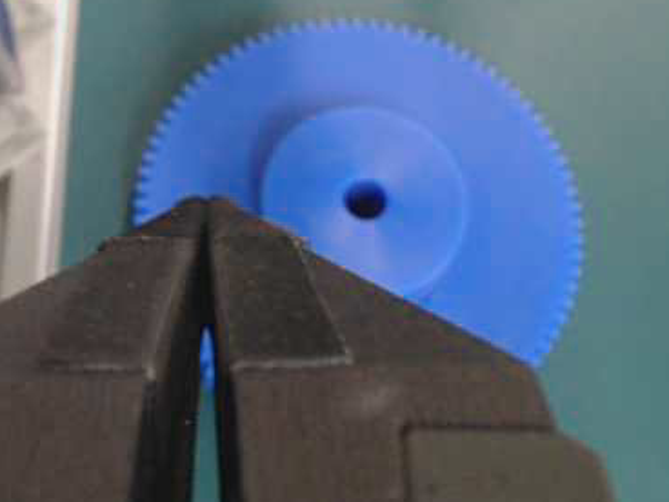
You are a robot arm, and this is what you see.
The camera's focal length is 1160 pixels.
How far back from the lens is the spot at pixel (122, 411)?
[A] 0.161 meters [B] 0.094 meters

[B] 0.094 meters

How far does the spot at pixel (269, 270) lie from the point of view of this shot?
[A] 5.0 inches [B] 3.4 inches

[A] 5.0 inches

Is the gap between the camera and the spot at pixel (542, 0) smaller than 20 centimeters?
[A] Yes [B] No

[B] No

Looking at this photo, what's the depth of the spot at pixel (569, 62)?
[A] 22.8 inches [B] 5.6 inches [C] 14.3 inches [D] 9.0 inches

[C] 14.3 inches

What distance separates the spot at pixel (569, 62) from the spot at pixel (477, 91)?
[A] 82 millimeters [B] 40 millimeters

[B] 40 millimeters

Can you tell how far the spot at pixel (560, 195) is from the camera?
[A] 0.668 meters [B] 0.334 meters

[B] 0.334 meters

